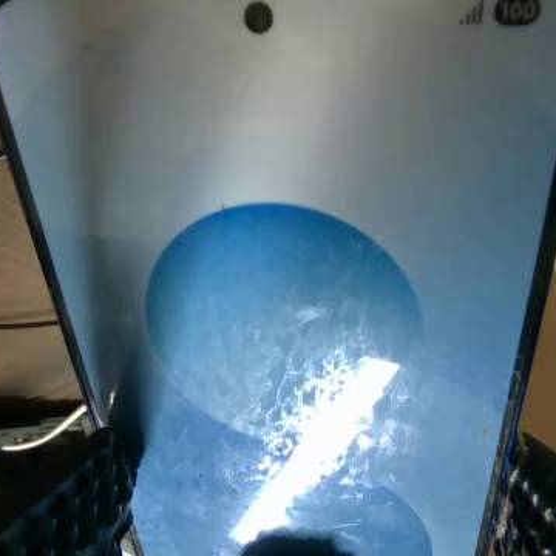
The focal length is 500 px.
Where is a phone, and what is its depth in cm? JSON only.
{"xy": [291, 159], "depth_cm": 7.4}
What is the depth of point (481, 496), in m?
0.09
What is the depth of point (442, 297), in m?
0.08
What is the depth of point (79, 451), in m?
0.08
